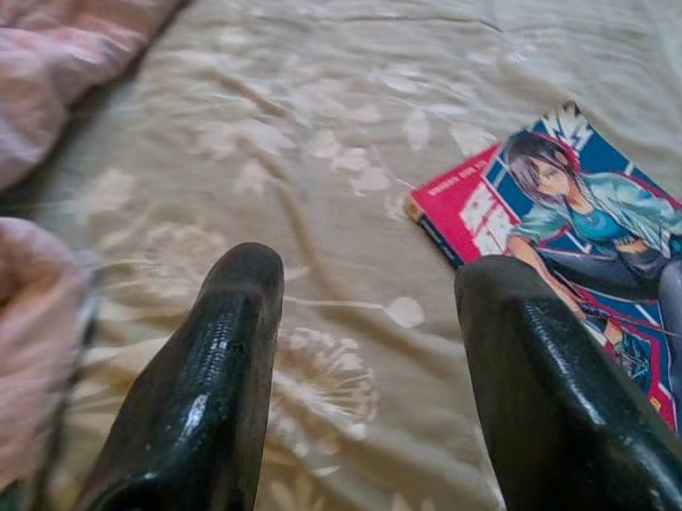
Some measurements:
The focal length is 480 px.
Q1. Which of pixel column 78, row 371 or pixel column 551, row 85 is the shorter distance from the camera?
A1. pixel column 78, row 371

Q2. Which is farther from the spot the photo was taken from, pixel column 136, row 50 or pixel column 421, row 458?
A2. pixel column 136, row 50

Q3. How far is pixel column 335, row 189 located from pixel column 551, row 85 in mm?
A3. 195

